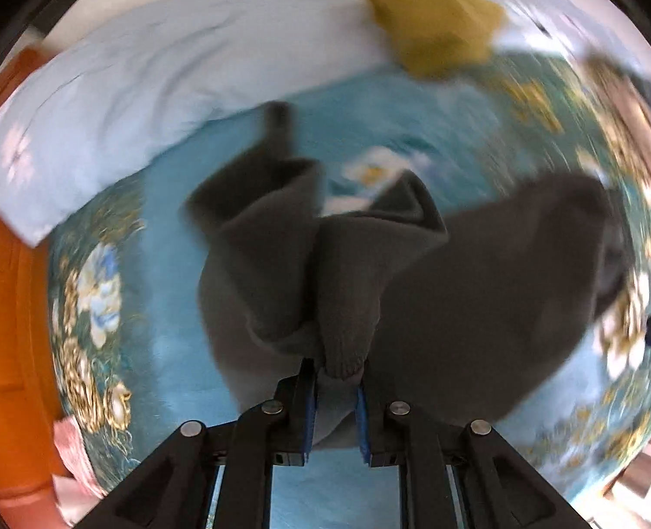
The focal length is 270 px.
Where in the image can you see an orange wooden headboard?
[6, 306]

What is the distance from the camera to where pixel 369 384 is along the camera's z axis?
0.265 ft

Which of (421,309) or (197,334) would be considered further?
(197,334)

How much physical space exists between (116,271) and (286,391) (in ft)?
1.594

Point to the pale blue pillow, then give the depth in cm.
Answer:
(131, 111), 30.6 cm

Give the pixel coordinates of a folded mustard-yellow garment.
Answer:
[435,25]

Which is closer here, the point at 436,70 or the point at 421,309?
the point at 421,309

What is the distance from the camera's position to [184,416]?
11.08 inches

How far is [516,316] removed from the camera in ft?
0.552

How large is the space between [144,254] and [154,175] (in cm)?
13.6

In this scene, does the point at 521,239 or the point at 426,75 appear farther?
the point at 426,75

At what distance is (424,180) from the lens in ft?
0.851

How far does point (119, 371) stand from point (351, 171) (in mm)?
504

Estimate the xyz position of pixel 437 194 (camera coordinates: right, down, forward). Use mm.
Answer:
(116, -74, 253)

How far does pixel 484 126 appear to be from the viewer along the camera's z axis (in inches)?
9.93

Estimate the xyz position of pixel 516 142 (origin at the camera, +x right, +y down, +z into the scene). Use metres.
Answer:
(0.231, -0.154, 0.239)

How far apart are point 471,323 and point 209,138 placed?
0.403 meters

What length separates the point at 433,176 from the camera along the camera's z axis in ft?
0.847

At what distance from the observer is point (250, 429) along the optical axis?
0.197 feet

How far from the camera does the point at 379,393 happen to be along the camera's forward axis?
7.7cm

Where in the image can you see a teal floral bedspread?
(162, 328)
